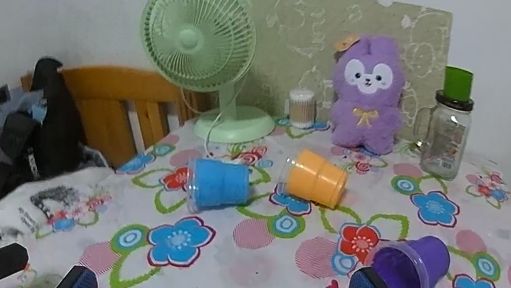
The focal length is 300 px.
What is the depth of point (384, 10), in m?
0.455
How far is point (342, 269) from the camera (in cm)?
30.8
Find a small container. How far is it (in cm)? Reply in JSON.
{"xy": [308, 177], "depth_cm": 38.2}
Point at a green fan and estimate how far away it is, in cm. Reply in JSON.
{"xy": [199, 28], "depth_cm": 44.9}
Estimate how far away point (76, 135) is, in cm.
101.5
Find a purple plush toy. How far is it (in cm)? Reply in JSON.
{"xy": [368, 77], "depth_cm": 47.6}
